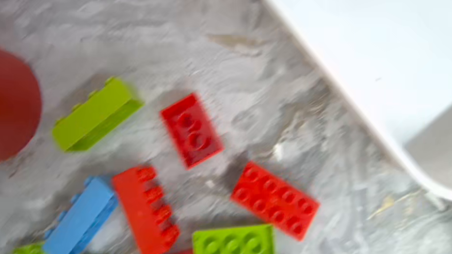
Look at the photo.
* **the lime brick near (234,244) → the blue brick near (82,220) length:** 0.116 m
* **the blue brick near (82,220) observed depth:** 0.243 m
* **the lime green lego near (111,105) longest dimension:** 0.066 m
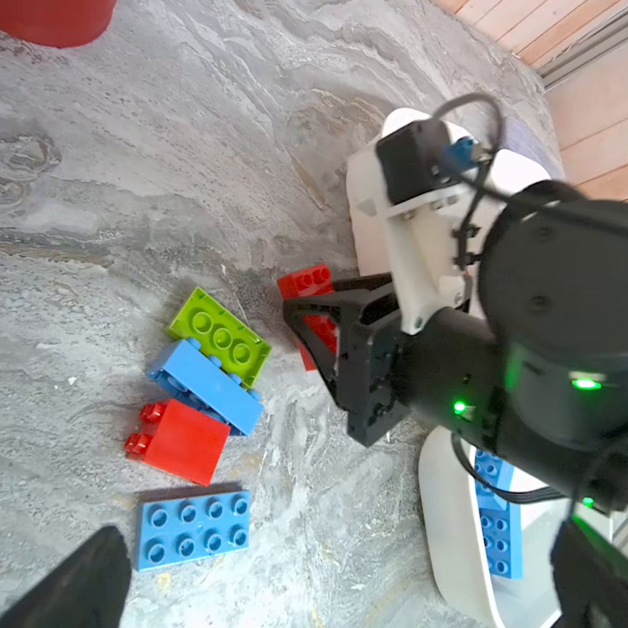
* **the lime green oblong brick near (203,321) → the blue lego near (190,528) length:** 0.112 m
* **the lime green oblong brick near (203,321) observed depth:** 0.275 m
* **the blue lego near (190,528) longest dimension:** 0.061 m
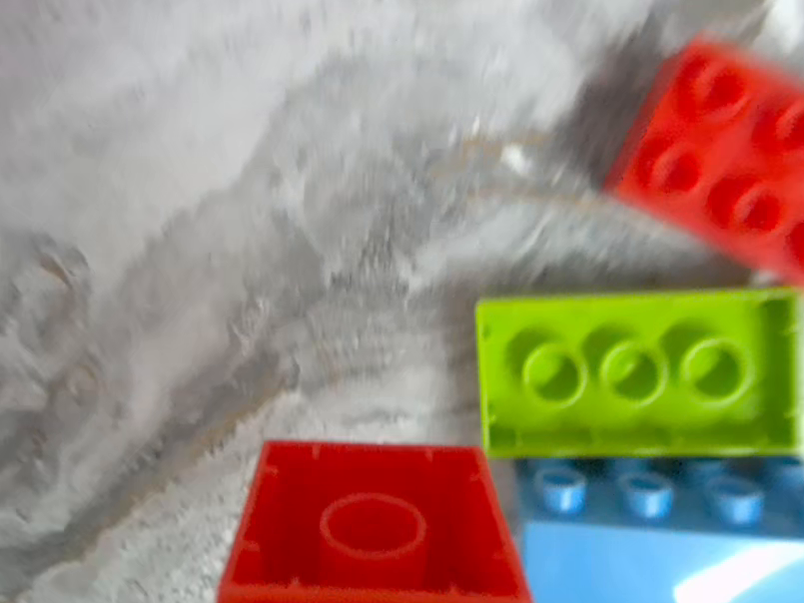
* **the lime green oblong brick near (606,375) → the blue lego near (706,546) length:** 0.035 m
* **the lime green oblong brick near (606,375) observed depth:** 0.144 m
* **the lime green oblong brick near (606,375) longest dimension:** 0.064 m
